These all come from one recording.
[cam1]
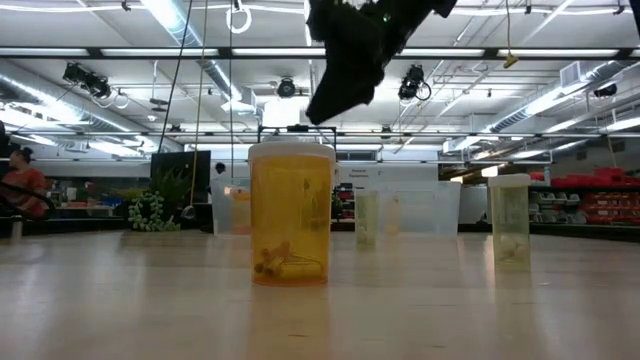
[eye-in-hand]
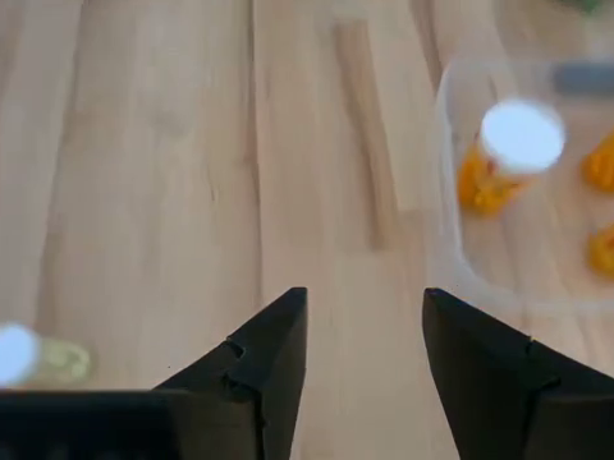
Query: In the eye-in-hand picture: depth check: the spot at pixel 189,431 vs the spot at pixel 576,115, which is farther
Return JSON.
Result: {"value": "spot at pixel 576,115"}
